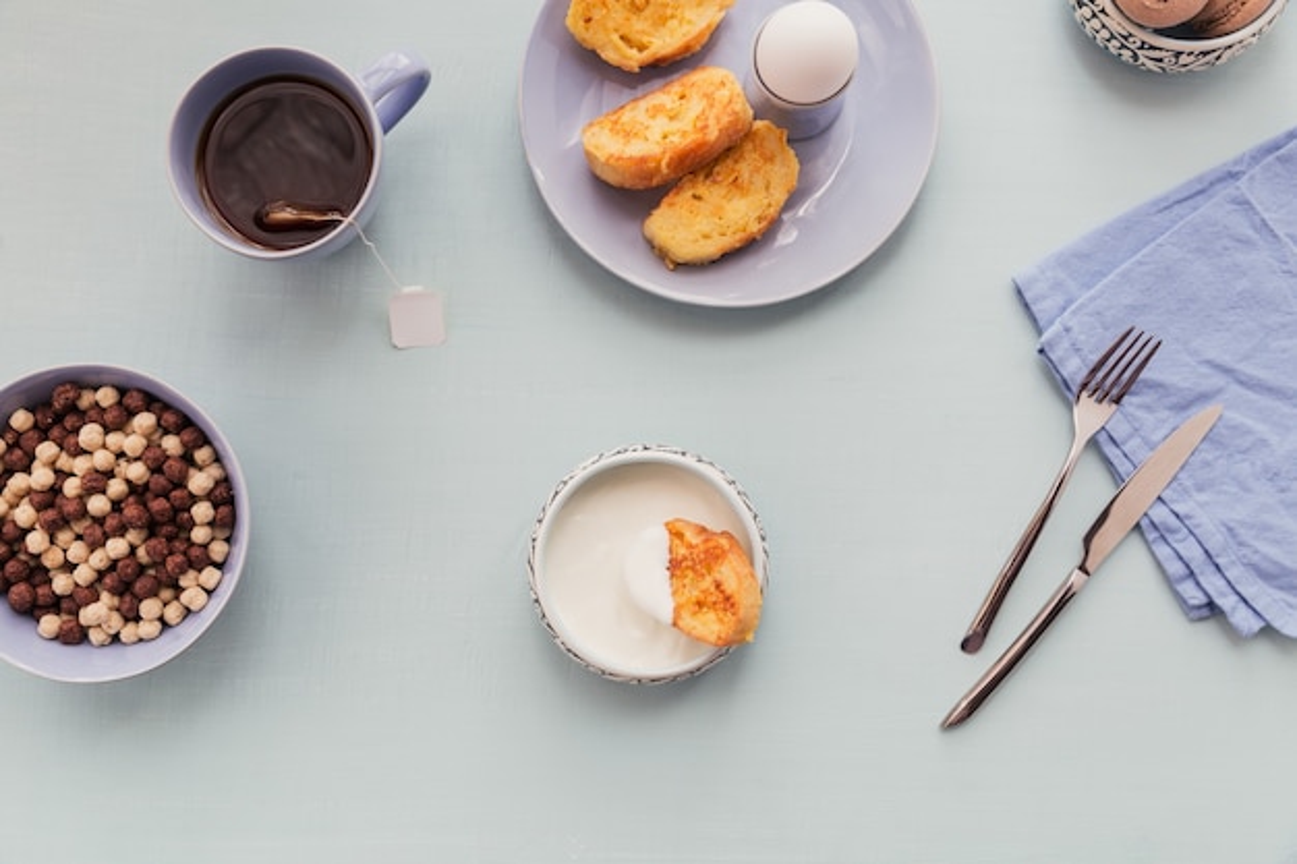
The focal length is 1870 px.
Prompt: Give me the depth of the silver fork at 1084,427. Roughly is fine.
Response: approximately 92 cm

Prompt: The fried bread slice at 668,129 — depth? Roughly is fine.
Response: approximately 89 cm

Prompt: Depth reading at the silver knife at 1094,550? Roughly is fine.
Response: approximately 92 cm

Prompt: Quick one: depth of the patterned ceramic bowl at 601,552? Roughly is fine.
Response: approximately 90 cm

